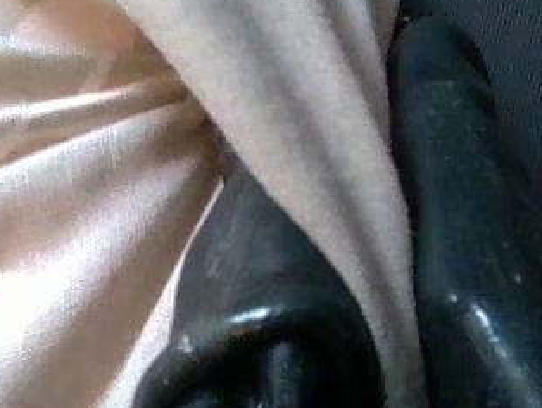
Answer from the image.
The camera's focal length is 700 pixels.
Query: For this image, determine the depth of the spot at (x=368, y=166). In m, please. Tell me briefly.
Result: In camera coordinates, the spot at (x=368, y=166) has a depth of 0.062 m.
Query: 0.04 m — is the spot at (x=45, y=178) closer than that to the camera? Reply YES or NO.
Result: NO.
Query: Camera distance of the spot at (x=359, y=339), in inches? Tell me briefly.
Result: The z-distance from the camera to the spot at (x=359, y=339) is 2.1 in.
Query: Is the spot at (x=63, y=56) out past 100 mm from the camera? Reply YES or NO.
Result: NO.
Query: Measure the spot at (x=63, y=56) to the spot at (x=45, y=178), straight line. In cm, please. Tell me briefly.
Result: A string stretched from the spot at (x=63, y=56) to the spot at (x=45, y=178) would measure 1.4 cm.
